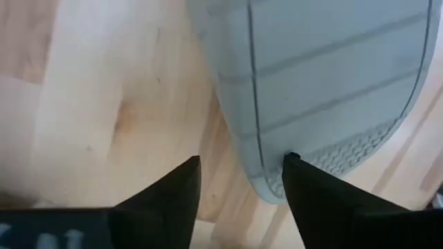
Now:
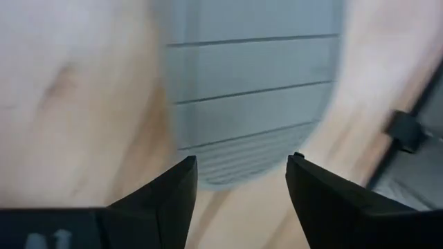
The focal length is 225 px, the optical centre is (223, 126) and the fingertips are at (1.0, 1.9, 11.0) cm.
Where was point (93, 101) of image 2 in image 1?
[155, 131]
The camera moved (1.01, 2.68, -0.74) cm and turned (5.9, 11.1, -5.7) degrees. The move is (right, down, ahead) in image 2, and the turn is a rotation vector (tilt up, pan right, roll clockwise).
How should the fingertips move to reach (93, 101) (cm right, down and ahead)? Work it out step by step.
In image 1: (155, 131)
Lens distortion: small
Corrected for the turn = (155, 131) rotated by (-5.9, -11.1, 5.7) degrees = (102, 146)
Shift in y = 146 - 101 = 45 px
Pixels from centre = 146 - 126 = 20 px
Depth = (focal length * move down - pixels from centre * move ahead) / shift = (225 * 2.68 - 20 * (-0.74)) / 45 = (603 - (-14.8)) / 45 = 617.8 / 45 = 13.7 cm
Right of the camera = (x - centre x) * depth / focal length = (93 - 223) * 13.7 / 225 = -7.9 cm
Down from the camera = (y - centre y) * depth / focal length = (101 - 126) * 13.7 / 225 = -1.5 cm
From the fingertips = (right, down, depth) - fingertips = (-7.9, -1.5, 13.7) - (1.0, 1.9, 11.0) = (-8.9, -3.4, 2.7) cm
Would the fingertips close on that exact spot? no
